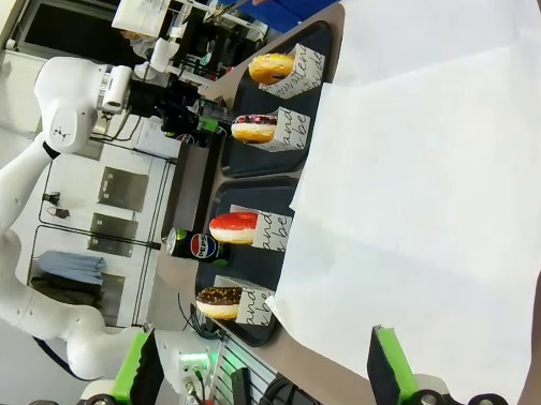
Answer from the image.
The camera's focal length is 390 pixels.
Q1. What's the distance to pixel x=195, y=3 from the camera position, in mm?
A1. about 2546 mm

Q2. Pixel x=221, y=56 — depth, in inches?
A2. about 114.1 in

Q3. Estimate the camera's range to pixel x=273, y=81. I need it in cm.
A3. about 60.5 cm

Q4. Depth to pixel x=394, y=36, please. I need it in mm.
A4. about 427 mm

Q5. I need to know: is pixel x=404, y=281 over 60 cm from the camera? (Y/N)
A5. N

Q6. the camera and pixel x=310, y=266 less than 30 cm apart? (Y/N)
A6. N

